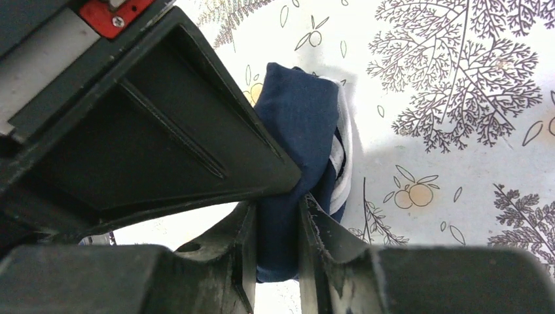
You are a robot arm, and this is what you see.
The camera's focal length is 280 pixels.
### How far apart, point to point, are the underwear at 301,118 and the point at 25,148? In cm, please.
Around 8.9 centimetres.

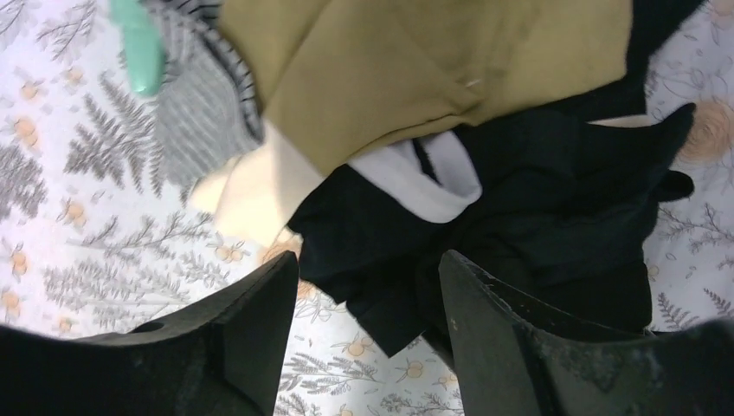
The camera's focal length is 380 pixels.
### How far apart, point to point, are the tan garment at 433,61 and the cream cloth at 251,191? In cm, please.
Around 11.8 centimetres.

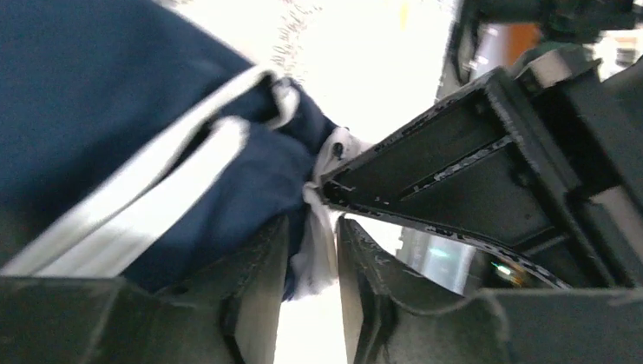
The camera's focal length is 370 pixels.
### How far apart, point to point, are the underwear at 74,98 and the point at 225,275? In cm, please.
Around 5.0 centimetres.

